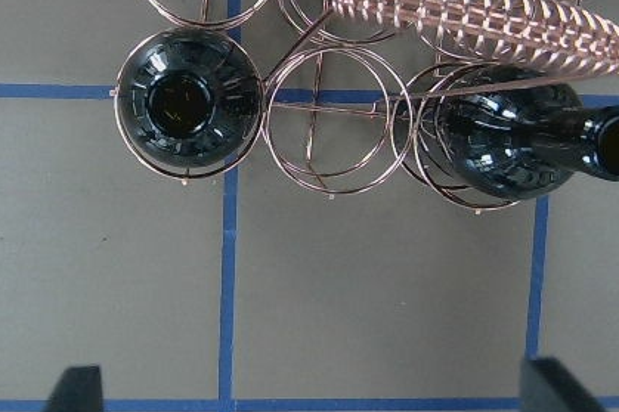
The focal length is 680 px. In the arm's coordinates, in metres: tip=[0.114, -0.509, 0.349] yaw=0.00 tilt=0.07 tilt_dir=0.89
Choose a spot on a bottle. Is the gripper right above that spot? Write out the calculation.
Bottle: at (513, 145)
Going straight down, the gripper lands at: (253, 183)
Gap right in the picture ≈ 0.120 m
Gap up in the picture ≈ 0.040 m
Picture right, in the arm's axes = (cos(yaw), sin(yaw)) = (cos(0.00), sin(0.00)) = (1.000, 0.000)
Picture up, in the arm's axes = (-sin(yaw), cos(yaw)) = (0.000, 1.000)
Move = gap right × picture right + gap up × picture up = 0.120 × (1.000, 0.000) + 0.040 × (0.000, 1.000) = (0.120, 0.040) m
Goal = tip + move = (0.114, -0.509) + (0.120, 0.040) = (0.234, -0.469) m
Length of the move = √(0.120² + 0.040²) = 0.126 m
Lined up (within 0.02 m)? 0.126 ≥ 0.02, so no
